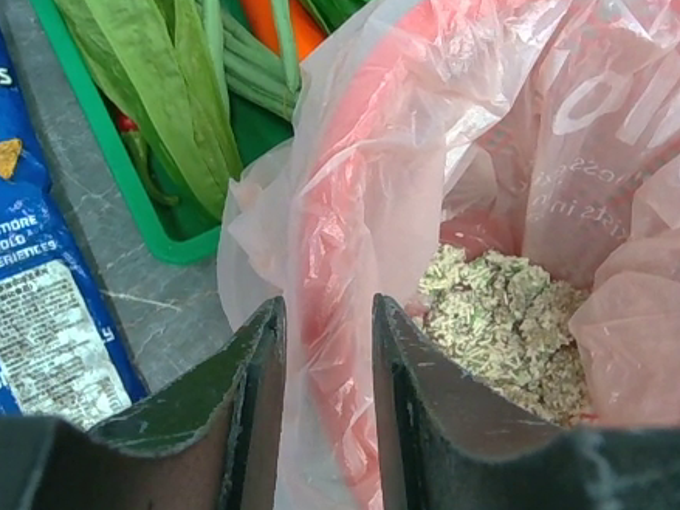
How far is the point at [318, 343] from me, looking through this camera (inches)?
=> Looking through the camera, the point at [318, 343] is about 6.4 inches away.
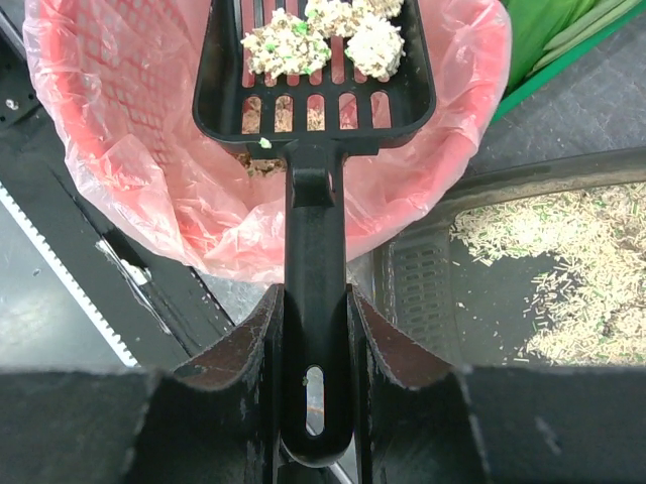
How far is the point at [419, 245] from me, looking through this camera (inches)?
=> Looking through the camera, the point at [419, 245] is about 14.3 inches away.
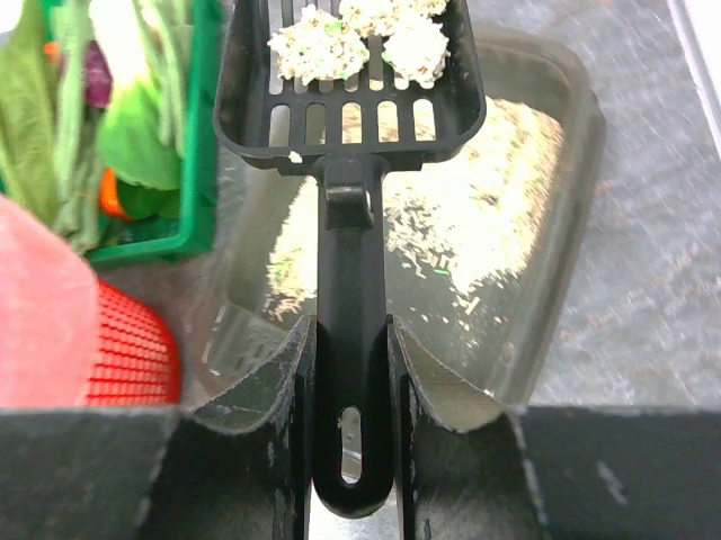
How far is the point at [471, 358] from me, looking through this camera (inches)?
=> Looking through the camera, the point at [471, 358] is about 14.5 inches away.
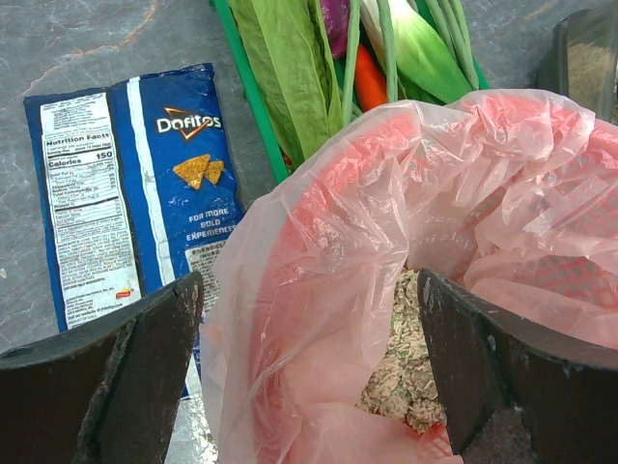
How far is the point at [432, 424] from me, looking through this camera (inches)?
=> Looking through the camera, the point at [432, 424] is about 13.2 inches away.
